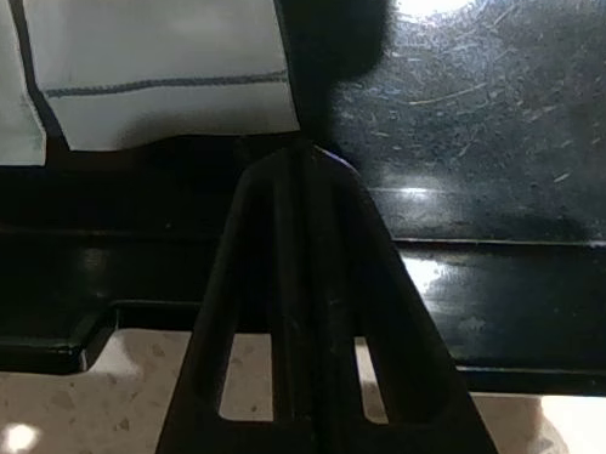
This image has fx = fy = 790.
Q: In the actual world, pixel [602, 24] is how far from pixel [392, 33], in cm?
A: 3.8 centimeters.
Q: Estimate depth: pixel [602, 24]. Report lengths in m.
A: 0.149 meters.
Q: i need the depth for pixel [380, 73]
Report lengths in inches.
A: 6.0 inches.
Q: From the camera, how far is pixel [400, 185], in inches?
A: 6.2 inches.
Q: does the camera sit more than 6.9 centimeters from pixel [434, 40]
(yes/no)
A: Yes.
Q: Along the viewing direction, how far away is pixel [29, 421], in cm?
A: 17.2 centimeters.
